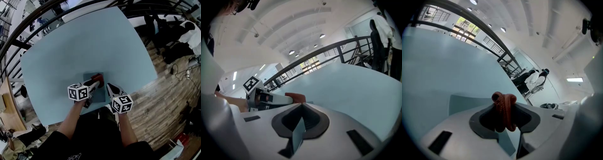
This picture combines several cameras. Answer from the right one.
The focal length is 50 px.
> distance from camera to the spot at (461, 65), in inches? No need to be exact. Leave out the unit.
7
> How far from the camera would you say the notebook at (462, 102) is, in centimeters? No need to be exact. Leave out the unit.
10
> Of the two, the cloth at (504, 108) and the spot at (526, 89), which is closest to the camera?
cloth at (504, 108)
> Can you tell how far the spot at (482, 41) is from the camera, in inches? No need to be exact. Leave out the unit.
196
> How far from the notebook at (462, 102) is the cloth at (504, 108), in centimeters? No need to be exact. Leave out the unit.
11
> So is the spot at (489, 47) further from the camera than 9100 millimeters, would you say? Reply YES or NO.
NO
